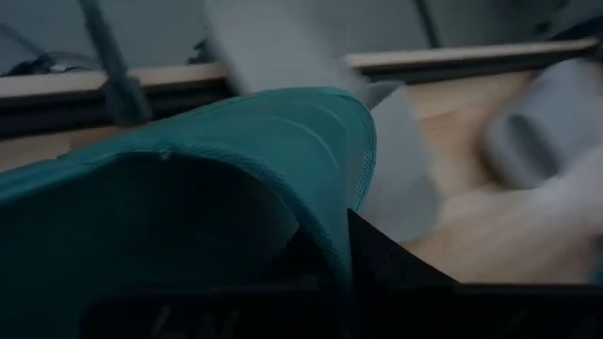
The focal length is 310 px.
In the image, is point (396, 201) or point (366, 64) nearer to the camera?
point (396, 201)

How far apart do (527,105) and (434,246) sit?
7.99 inches

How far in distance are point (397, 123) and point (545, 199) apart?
0.291 m

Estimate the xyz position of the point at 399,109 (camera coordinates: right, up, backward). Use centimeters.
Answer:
(8.2, 5.4, -26.2)

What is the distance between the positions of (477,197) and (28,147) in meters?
0.414

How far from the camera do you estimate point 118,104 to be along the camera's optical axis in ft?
0.655

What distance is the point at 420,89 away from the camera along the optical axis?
0.350 m

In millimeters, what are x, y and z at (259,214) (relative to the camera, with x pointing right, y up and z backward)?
(-21, -20, -145)

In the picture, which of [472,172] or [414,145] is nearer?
[414,145]

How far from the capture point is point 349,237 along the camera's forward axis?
8.1 centimetres

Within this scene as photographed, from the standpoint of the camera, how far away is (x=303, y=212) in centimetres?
7.3

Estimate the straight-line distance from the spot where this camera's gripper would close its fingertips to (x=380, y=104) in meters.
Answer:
0.170

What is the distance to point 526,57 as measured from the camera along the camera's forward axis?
1.403 feet

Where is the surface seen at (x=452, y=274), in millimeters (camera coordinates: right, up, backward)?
(156, -107, -316)

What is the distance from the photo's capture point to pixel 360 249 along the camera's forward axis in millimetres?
73

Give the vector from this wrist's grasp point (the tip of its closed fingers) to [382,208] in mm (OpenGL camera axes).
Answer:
(58, -12, -153)

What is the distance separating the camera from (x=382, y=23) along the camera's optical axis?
152.3cm

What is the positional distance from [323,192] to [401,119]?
7.95 inches

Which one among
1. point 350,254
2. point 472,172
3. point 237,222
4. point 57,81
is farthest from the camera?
point 472,172

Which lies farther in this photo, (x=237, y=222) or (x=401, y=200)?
(x=401, y=200)

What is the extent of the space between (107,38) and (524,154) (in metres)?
0.424

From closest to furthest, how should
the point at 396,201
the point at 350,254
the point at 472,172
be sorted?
the point at 350,254 < the point at 396,201 < the point at 472,172

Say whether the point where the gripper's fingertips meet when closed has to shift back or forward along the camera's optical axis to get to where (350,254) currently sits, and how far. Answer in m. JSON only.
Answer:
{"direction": "back", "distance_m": 0.034}

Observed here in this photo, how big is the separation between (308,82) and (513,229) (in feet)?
1.013

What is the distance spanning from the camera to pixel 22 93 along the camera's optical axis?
194 mm

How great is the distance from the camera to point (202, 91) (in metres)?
0.235

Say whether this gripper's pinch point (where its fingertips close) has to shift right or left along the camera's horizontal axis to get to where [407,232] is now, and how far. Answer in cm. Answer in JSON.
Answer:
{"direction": "right", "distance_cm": 8.4}
